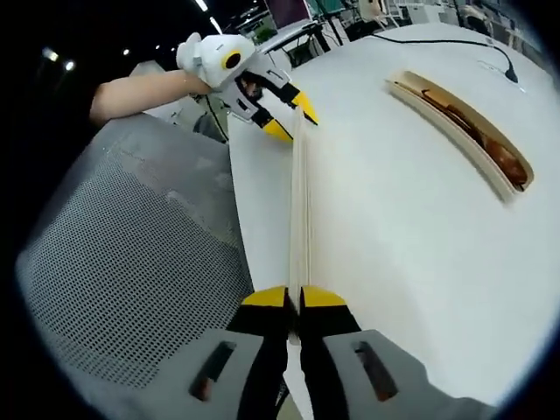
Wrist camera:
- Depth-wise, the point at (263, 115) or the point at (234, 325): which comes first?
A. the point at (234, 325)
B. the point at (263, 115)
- A.
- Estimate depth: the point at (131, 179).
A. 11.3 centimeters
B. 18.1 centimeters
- B.
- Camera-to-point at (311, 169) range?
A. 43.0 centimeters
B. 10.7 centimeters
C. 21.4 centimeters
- C.
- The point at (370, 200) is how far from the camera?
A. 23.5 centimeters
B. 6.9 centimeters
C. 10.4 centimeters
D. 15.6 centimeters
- D.
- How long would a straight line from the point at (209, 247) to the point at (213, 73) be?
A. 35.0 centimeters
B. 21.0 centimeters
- B.
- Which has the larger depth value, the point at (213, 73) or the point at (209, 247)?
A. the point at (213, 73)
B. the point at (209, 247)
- B.
